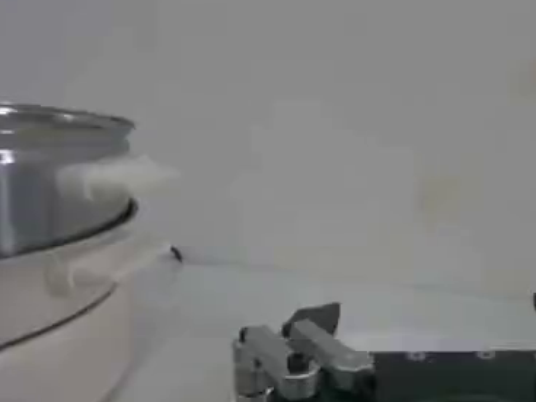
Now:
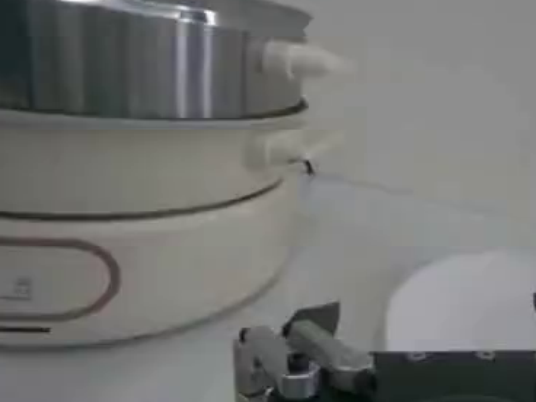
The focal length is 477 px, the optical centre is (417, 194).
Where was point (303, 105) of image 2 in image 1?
[133, 210]
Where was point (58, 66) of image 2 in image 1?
out of view
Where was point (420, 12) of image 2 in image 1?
[281, 98]
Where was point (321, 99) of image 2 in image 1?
[188, 185]
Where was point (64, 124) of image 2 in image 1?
out of view
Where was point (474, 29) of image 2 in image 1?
[334, 113]
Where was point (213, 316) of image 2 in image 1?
out of view
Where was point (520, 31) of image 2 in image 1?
[378, 113]
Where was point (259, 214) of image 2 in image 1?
[82, 336]
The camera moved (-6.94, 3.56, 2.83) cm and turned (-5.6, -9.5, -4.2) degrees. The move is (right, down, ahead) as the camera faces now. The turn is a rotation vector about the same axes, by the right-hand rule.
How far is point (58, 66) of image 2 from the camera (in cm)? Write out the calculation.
Match in image 1: out of view, so can't triangulate
Depth by eye: about 23.5 cm
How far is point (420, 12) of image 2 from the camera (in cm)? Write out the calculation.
Match in image 1: (281, 98)
Lens distortion: small
Without the rotation = (281, 98) rotated by (5.6, 9.5, 4.2) degrees = (370, 45)
Disparity in x = 370 - 420 = -50 px
Pixels from centre = 370 - 417 = -47 px
Depth = (focal length * move right - pixels from centre * move ahead) / disparity = (477 * (-6.94) - (-47) * 2.83) / (-50) = (-3310.38 - (-133.01)) / (-50) = -3177.37 / (-50) = 63.5 cm
